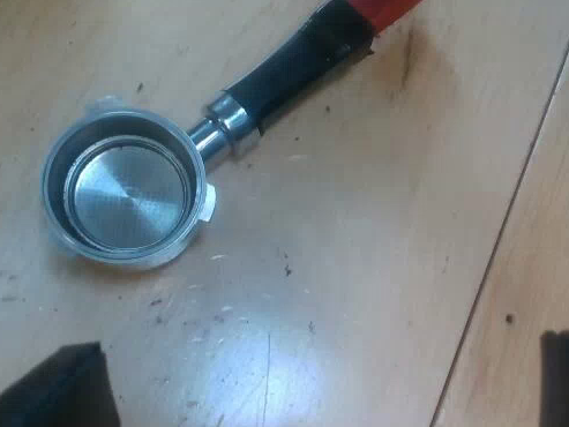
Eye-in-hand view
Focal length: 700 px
Camera-to-spot at (367, 88) range in cm?
Answer:
~33.2cm
what is distance between the dark handle near (286, 66) and the wooden table near (390, 279)
Measure in cm.
Answer:
~10.4cm
Guess how far the wooden table near (390, 279) is from the lens. Measure in cm.
Answer:
~30.4cm
